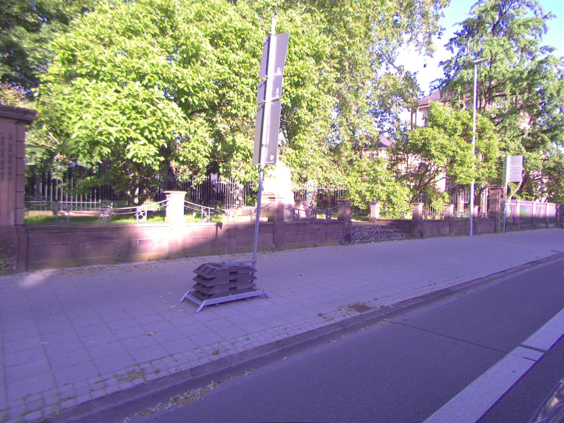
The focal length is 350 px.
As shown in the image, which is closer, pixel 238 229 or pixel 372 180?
pixel 238 229

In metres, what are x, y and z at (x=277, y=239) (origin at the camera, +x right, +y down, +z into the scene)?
(-0.10, 0.77, 9.82)

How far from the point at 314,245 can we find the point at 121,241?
220 inches

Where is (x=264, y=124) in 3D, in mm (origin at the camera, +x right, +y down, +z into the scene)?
(-254, -1266, 5273)

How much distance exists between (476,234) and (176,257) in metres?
15.2

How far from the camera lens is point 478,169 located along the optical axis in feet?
60.5

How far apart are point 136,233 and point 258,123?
379cm

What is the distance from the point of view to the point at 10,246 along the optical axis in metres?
6.00

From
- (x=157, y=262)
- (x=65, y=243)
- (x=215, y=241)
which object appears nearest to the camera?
(x=65, y=243)

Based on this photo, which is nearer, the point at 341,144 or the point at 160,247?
the point at 160,247

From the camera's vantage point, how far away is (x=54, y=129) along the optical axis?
615 cm

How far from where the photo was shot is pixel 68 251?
666cm

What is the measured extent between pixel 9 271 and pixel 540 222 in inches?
1230

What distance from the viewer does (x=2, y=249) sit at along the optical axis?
595 cm

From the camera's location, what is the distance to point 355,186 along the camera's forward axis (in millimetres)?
19478

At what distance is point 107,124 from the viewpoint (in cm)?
589

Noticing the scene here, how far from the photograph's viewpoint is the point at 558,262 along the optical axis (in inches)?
399

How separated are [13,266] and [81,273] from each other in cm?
107

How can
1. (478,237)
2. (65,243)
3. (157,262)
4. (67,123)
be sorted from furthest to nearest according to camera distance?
(478,237), (157,262), (65,243), (67,123)

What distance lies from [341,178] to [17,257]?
32248 mm

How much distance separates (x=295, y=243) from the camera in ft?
33.8

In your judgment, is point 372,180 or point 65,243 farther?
point 372,180

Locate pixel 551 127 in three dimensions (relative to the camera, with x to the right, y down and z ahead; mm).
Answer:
(19028, -5702, 24195)
